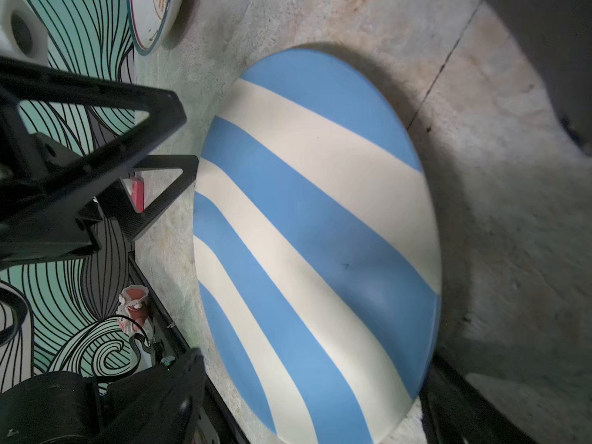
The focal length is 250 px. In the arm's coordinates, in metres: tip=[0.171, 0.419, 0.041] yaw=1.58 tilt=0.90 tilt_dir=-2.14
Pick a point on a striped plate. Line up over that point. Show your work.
Striped plate: pixel (318, 253)
Going straight down, the gripper lands at: (336, 343)
Error right in the image ≈ -0.011 m
Error up in the image ≈ 0.035 m
Image right, in the arm's axes = (cos(yaw), sin(yaw)) = (cos(1.58), sin(1.58)) = (-0.009, 1.000)
Image up, in the arm's axes = (-sin(yaw), cos(yaw)) = (-1.000, -0.009)
Move = error right · image right + error up · image up = -0.011 · (-0.009, 1.000) + 0.035 · (-1.000, -0.009) = (-0.035, -0.011) m
Target = tip + move = (0.171, 0.419) + (-0.035, -0.011) = (0.136, 0.408) m
Length of the move = √((-0.035)² + (-0.011)²) = 0.037 m
Lined up before moving (within 0.02 m)? 0.037 ≥ 0.02, so no
